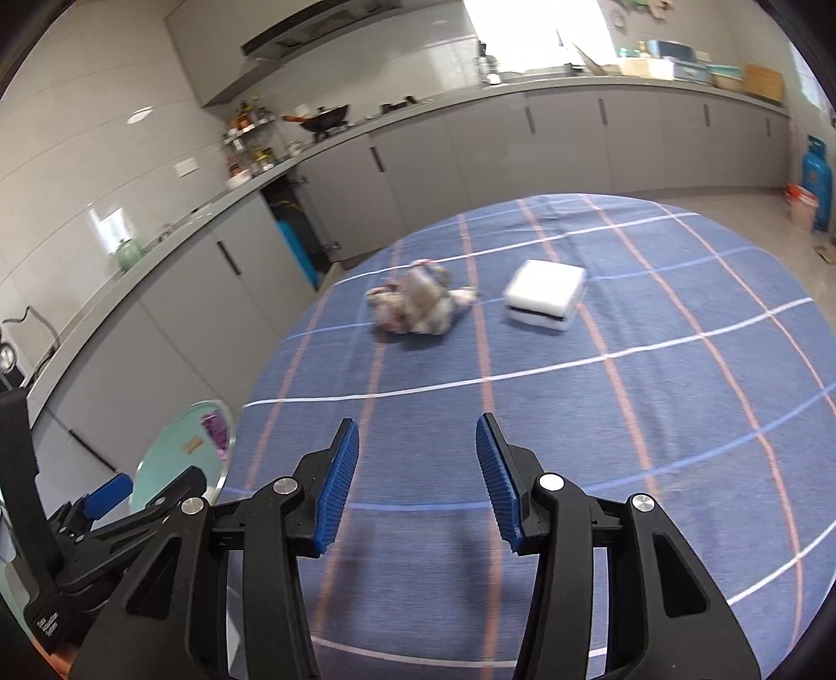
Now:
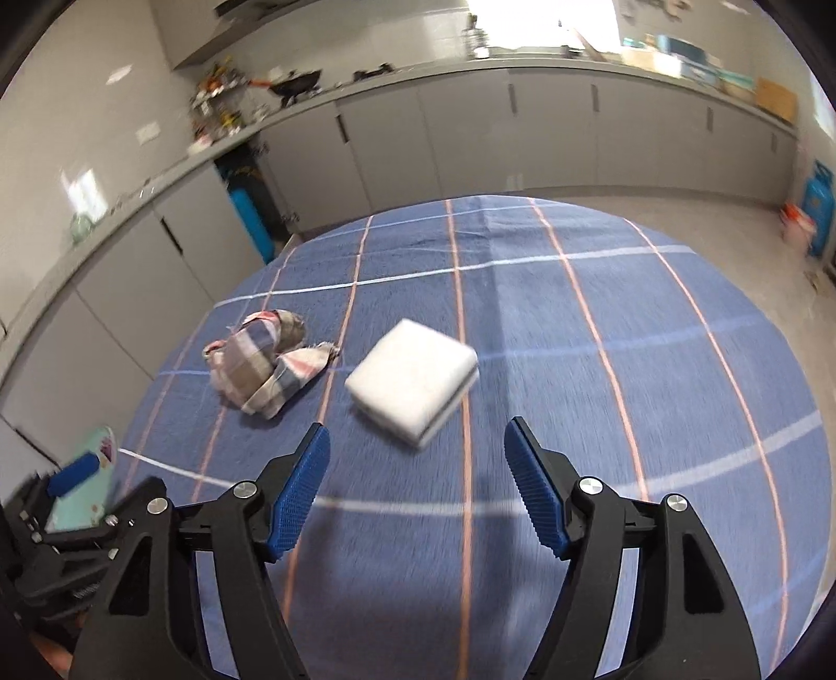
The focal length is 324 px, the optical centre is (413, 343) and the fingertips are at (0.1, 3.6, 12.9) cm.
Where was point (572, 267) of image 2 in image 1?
[623, 232]
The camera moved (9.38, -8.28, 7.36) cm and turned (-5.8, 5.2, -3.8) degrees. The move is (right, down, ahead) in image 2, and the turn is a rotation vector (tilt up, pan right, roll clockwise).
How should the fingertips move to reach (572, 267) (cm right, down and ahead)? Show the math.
Same point in image 1: (623, 232)
Lens distortion: too large to triangulate
Estimated depth ~ 23.1 cm
Right of the camera ~ 12.7 cm
Down from the camera ~ -6.1 cm
Offset = (right, down, depth) - fingertips = (12.7, -6.1, 23.1) - (0.1, 3.6, 12.9) = (12.6, -9.7, 10.2) cm
Would the fingertips close on that exact spot? no
